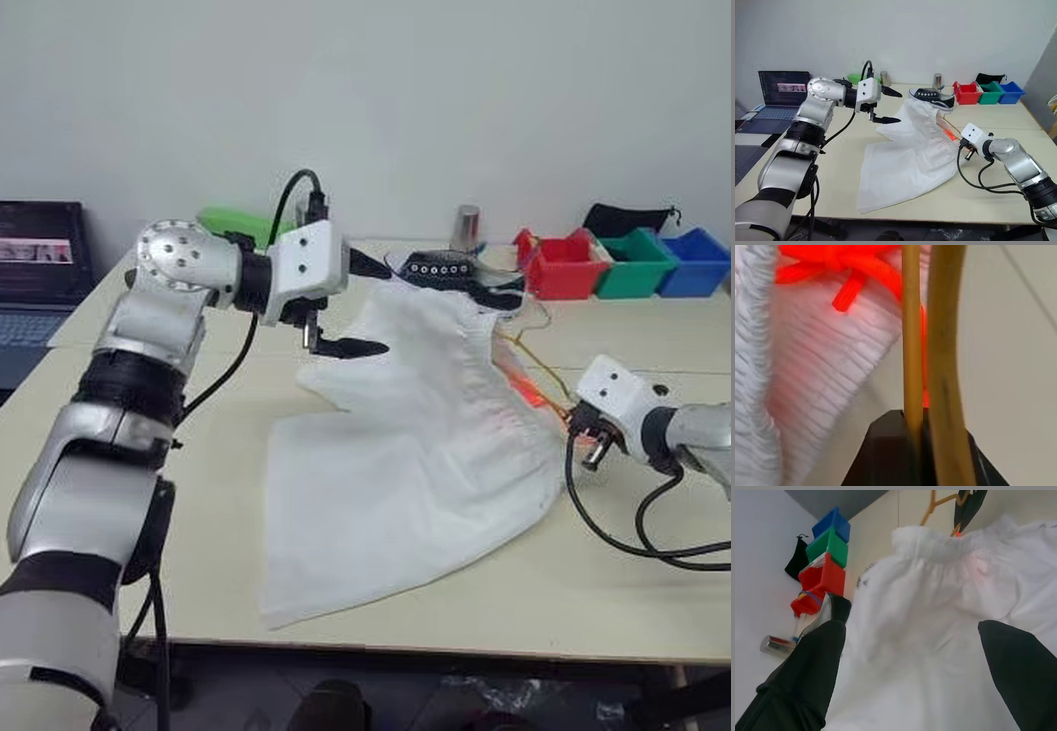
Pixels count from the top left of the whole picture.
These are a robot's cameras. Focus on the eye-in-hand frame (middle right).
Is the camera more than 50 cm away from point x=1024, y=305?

No

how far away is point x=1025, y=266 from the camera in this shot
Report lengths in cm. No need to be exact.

24 cm

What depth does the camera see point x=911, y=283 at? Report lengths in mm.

80 mm

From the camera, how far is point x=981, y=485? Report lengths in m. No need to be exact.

0.07 m

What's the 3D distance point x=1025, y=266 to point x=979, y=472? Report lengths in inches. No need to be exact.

8 in

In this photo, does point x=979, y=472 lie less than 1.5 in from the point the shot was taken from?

No

